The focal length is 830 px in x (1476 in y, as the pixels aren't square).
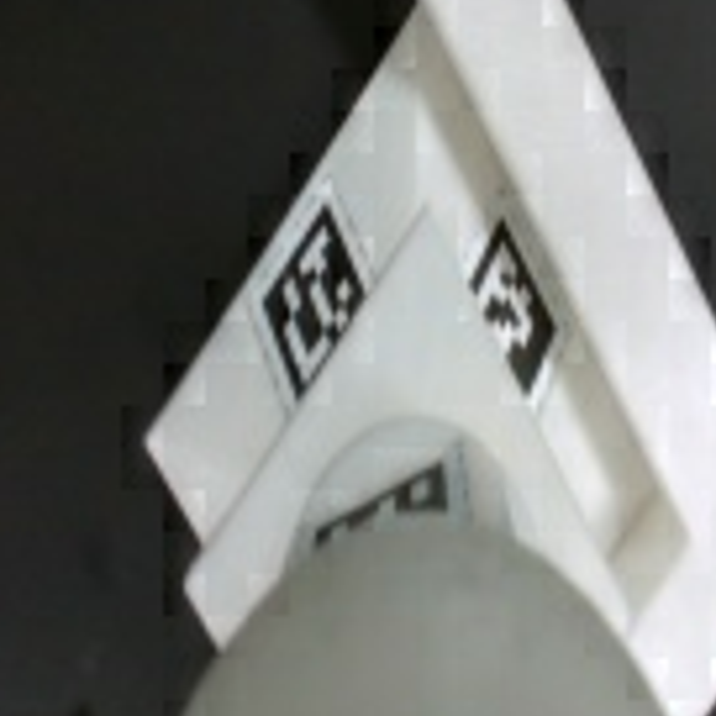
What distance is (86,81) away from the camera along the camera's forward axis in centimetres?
19.7

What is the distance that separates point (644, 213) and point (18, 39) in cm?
14.1

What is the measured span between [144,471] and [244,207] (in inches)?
1.72

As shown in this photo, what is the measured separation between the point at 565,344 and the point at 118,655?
0.12 metres

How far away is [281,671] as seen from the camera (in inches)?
3.12

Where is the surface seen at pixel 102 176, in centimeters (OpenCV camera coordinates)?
(-5.9, -2.4, 19.9)

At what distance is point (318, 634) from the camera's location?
0.08 meters

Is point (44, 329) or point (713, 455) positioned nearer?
point (713, 455)

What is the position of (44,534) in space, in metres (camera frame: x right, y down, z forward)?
(-0.075, 0.024, 0.208)

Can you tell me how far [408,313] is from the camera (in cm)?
13.8

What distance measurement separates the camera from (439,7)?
163mm

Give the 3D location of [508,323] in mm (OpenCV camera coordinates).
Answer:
(33, -4, 183)

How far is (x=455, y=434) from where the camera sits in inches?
5.03

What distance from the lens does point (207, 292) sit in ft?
0.66

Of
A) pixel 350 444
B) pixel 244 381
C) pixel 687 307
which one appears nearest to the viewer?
pixel 350 444

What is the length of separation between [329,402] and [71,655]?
10.4 cm

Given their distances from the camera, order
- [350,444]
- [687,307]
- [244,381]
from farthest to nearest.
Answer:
[244,381] → [687,307] → [350,444]

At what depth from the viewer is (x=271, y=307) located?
189 mm

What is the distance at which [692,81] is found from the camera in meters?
0.19

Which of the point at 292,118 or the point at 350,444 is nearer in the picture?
the point at 350,444

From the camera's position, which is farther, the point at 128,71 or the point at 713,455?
the point at 128,71

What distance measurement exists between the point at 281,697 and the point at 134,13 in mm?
139

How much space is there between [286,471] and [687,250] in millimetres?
110
